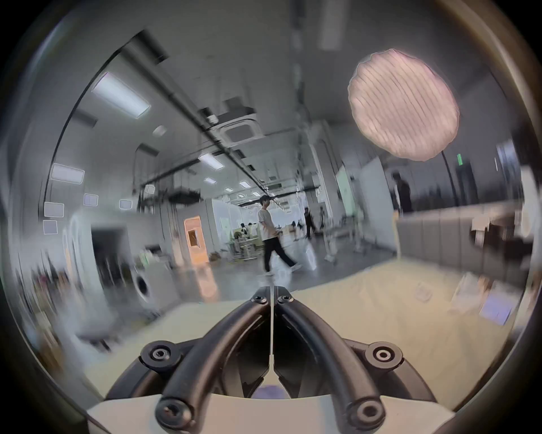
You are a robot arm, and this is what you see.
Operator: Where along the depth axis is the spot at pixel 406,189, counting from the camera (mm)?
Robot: 3200mm
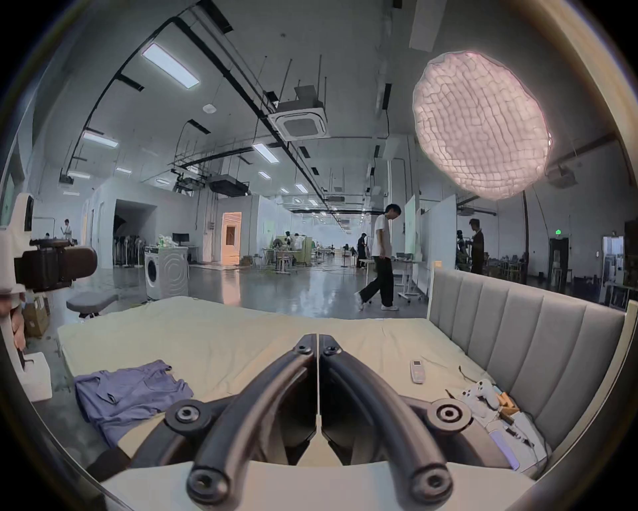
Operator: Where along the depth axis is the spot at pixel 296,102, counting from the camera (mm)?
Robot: 2702mm
